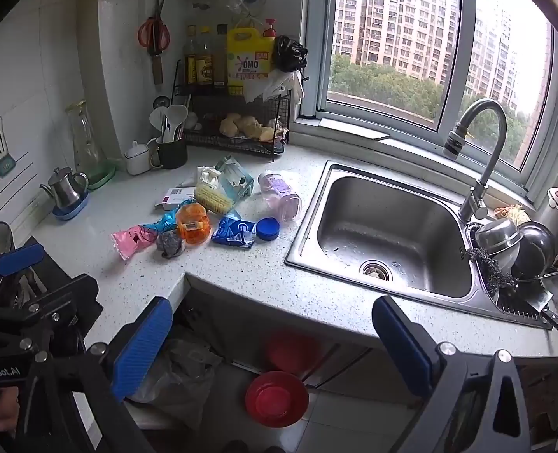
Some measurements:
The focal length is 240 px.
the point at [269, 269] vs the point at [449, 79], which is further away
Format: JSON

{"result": "point at [449, 79]"}

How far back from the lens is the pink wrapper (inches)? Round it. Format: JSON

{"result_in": 15}

